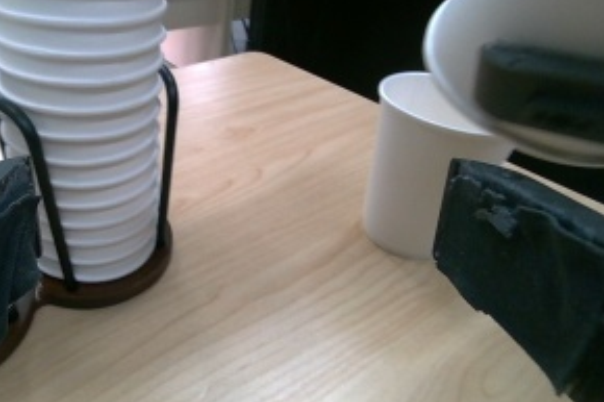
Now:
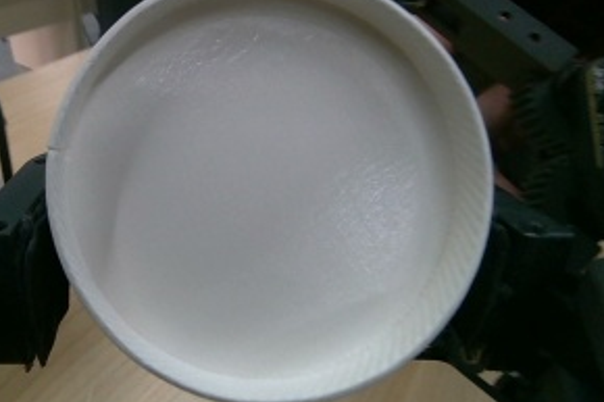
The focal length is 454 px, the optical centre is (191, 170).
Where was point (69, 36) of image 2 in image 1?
[216, 39]
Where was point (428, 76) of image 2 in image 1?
out of view
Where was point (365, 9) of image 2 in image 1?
out of view
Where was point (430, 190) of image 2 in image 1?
out of view
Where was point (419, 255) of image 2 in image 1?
out of view
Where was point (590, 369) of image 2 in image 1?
on the gripper
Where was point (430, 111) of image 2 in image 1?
out of view
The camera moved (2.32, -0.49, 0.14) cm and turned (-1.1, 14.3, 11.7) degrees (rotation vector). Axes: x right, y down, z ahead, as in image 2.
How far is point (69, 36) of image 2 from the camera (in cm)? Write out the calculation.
Same point in image 1: (216, 39)
Lens distortion: small
Corrected for the turn = (216, 39) rotated by (1.1, -14.3, -11.7) degrees = (73, 35)
Disparity in x = 73 - 69 = 4 px, too small to triangulate
Estimated depth ≈ 200.1 cm
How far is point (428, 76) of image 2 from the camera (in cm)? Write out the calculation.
Same point in image 1: out of view, so can't triangulate
Estimated depth ≈ 7.6 cm
